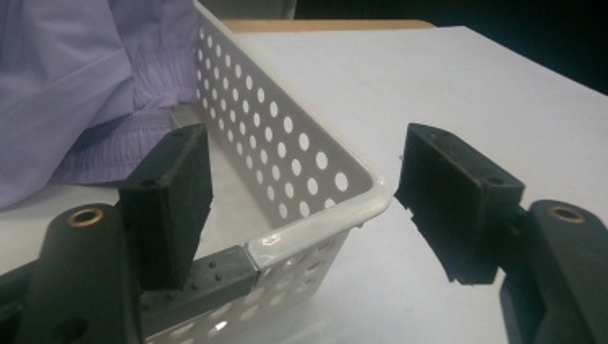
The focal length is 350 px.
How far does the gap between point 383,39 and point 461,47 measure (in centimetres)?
15.0

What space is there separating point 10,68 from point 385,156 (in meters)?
0.262

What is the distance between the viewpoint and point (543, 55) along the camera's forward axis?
735 mm

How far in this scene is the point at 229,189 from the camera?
23.0cm

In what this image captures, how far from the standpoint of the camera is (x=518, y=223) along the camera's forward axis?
0.254 feet

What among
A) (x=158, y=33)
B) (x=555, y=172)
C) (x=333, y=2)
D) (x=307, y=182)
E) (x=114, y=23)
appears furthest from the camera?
(x=333, y=2)

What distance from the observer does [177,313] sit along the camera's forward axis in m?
0.076

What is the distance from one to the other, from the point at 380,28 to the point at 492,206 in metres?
0.645

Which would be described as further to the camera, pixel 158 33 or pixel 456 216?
pixel 158 33

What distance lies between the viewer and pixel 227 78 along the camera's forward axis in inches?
8.77

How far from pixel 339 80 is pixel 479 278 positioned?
13.55 inches

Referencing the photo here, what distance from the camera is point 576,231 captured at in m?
0.068

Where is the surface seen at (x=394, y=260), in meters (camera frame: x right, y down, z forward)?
(0.056, 0.055, 0.219)

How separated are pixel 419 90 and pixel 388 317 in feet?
1.024

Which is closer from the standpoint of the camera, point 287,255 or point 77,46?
point 287,255

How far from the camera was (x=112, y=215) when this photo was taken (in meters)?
0.070

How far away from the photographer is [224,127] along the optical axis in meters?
0.243

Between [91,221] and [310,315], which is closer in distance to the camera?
[91,221]

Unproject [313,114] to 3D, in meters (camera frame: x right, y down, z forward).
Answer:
(0.004, -0.027, 0.163)

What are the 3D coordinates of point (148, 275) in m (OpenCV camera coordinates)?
(-0.034, 0.022, 0.074)

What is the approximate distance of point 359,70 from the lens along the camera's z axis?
1.431ft

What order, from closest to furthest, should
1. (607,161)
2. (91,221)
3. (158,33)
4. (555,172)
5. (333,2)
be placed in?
(91,221), (158,33), (555,172), (607,161), (333,2)

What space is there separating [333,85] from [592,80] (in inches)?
23.13
